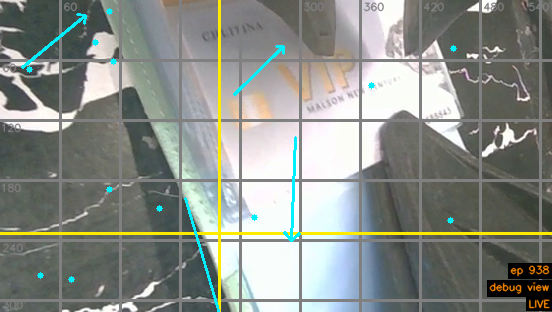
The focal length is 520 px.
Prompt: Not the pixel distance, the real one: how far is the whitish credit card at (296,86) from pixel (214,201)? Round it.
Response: 4cm

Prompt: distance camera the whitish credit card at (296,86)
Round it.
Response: 15cm

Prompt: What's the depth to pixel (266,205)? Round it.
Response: 14cm

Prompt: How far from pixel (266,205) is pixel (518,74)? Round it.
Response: 16cm

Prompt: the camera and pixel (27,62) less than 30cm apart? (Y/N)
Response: Y

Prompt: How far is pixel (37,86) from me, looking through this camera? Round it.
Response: 14cm

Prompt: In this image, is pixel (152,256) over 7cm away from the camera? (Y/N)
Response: Y

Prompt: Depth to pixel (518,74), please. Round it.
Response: 24cm

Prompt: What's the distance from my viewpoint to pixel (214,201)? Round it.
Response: 14cm

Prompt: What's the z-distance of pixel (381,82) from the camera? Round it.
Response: 16cm

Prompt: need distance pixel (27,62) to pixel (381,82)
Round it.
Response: 10cm

